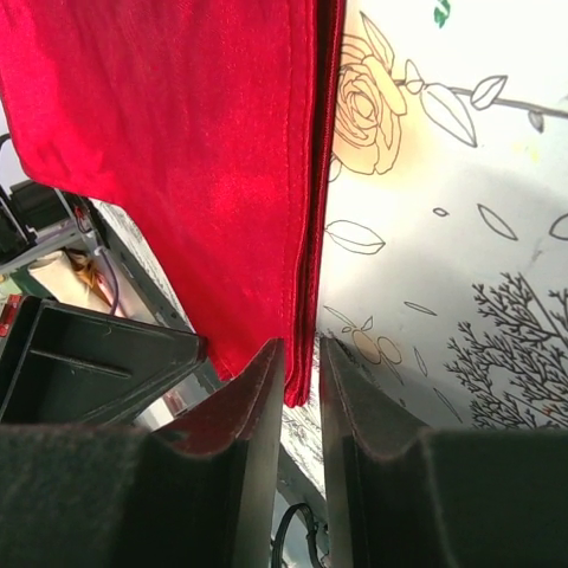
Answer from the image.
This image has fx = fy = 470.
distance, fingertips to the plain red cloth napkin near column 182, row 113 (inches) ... 3
